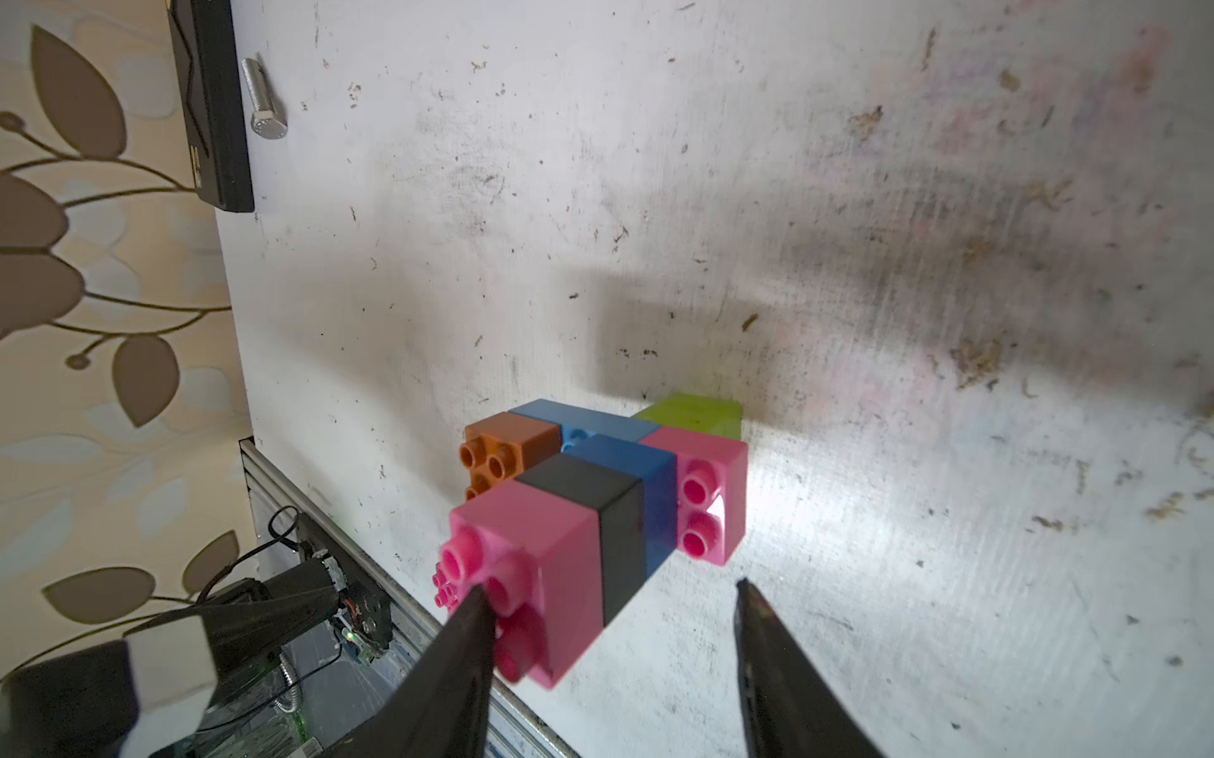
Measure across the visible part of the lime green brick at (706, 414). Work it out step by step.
Real span ≈ 3.6 cm
Opposite edges: (653, 404), (740, 421)
Apparent span = √((740 − 653)² + (421 − 404)²) = 89 px
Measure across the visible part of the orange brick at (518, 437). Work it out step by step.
Real span ≈ 3.6 cm
Opposite edges: (464, 465), (549, 422)
Apparent span = √((549 − 464)² + (465 − 422)²) = 95 px
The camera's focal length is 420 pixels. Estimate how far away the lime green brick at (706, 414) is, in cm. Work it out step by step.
Depth = focal length × real span ÷ apparent span = 420 × 3.6 ÷ 89 = 17.0 cm
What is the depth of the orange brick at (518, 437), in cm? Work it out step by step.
Depth = focal length × real span ÷ apparent span = 420 × 3.6 ÷ 95 = 15.9 cm
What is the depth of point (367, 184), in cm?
29.4
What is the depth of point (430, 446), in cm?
30.9
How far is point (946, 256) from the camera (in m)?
0.130
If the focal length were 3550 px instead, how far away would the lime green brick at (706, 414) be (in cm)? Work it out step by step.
Depth = focal length × real span ÷ apparent span = 3550 × 3.6 ÷ 89 = 143.6 cm
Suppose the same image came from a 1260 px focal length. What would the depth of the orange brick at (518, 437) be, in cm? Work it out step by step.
Depth = focal length × real span ÷ apparent span = 1260 × 3.6 ÷ 95 = 47.7 cm
